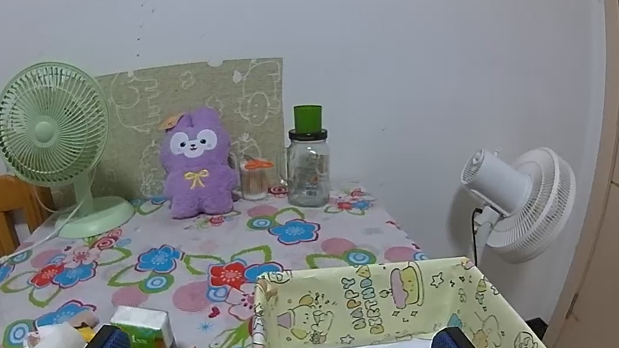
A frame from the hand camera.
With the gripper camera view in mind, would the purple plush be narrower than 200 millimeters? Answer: Yep
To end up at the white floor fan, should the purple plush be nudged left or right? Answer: right
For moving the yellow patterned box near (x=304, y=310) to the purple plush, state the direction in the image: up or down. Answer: up
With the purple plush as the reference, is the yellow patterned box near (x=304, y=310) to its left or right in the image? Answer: right
